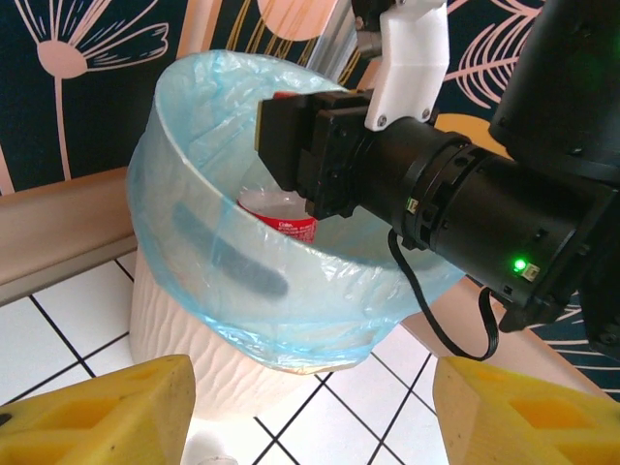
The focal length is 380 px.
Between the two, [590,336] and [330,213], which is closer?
[590,336]

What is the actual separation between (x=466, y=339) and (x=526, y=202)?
1.833ft

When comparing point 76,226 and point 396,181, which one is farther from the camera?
point 76,226

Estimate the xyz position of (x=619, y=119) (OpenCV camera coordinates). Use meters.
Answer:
(0.101, -0.037, 0.123)

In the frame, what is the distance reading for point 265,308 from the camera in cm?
22.8

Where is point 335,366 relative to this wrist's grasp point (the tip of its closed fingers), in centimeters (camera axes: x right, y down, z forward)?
(1.9, 6.3, 18.8)

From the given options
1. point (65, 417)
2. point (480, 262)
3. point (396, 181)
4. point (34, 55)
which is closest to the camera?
point (65, 417)

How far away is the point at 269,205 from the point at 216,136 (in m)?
0.146

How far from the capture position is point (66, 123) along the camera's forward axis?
0.360 meters

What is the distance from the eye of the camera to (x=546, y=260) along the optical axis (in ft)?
0.485

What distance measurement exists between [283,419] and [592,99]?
0.429m

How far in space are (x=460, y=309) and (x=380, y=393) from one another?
214mm

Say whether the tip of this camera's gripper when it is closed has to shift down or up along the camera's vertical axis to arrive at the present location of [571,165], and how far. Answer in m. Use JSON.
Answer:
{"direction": "up", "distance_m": 0.059}

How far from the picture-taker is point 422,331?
64.8 centimetres

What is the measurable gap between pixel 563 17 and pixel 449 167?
0.223ft

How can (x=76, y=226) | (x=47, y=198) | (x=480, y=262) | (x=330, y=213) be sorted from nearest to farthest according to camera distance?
1. (x=480, y=262)
2. (x=330, y=213)
3. (x=47, y=198)
4. (x=76, y=226)

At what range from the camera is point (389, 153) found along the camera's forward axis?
0.194 metres

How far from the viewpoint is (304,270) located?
20.7cm

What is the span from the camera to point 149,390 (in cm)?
7.2

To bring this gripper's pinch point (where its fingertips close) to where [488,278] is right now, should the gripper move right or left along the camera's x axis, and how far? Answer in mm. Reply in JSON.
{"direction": "right", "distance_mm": 79}

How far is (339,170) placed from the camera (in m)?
0.204

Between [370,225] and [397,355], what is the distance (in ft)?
0.964

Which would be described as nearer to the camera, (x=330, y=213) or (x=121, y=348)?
(x=330, y=213)

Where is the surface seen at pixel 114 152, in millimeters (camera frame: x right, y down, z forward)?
(-218, -92, 429)

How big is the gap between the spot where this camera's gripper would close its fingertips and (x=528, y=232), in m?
0.110

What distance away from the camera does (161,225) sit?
0.774ft

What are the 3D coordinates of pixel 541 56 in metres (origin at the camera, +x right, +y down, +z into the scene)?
(0.081, -0.062, 0.132)
